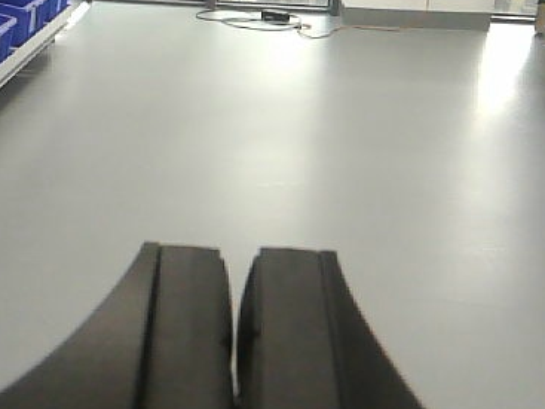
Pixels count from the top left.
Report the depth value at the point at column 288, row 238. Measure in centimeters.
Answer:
200.5 centimeters
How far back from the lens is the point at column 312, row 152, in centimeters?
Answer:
256.2 centimeters
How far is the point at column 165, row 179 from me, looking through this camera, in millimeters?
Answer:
2281 millimeters
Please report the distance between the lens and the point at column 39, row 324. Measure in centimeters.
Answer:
158.3 centimeters
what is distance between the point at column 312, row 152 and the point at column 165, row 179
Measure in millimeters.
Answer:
566 millimeters
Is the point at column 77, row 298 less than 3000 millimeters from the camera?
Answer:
yes
